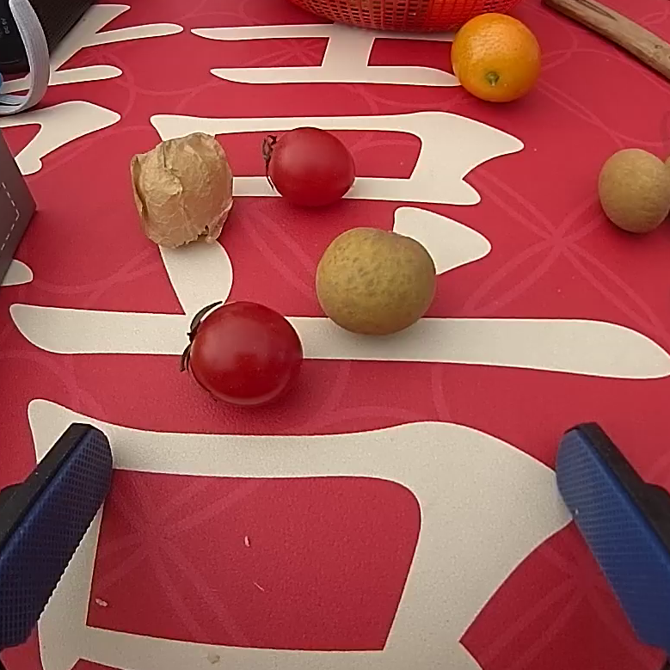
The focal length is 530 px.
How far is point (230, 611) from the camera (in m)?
0.09
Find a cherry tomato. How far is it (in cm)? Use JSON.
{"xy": [242, 354], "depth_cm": 10.5}
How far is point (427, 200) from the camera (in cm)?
15.5
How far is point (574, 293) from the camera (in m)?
0.14
